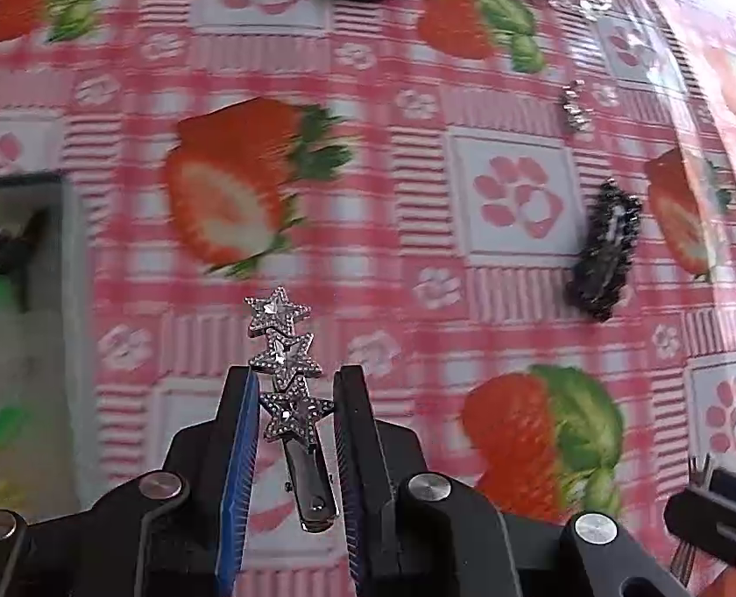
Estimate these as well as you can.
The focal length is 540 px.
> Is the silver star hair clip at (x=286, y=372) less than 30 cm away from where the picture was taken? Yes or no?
yes
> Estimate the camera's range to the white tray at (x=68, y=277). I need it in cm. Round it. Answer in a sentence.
The depth of the white tray at (x=68, y=277) is 16 cm.
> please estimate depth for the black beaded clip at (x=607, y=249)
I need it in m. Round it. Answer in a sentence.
The distance from the camera to the black beaded clip at (x=607, y=249) is 0.25 m.
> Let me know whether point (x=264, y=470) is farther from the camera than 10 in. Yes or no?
no
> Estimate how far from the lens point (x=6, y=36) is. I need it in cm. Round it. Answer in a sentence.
Relative to the camera, point (x=6, y=36) sits at a depth of 22 cm.
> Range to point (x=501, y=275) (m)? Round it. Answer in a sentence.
The distance from the camera to point (x=501, y=275) is 0.24 m.
